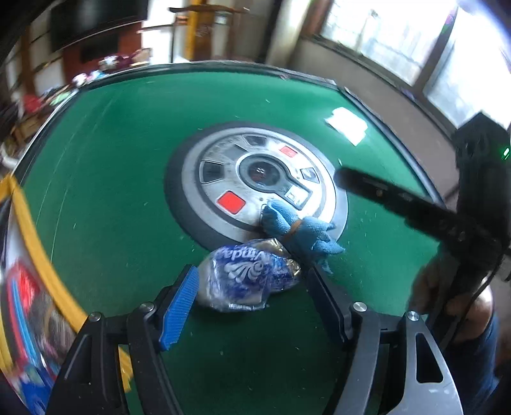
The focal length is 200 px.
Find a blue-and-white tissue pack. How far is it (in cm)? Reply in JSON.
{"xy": [249, 277], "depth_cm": 12.9}
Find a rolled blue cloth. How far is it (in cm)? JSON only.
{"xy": [297, 230], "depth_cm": 16.1}
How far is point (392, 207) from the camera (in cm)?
9.8
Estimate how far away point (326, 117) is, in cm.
36.2
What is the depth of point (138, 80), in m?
0.332
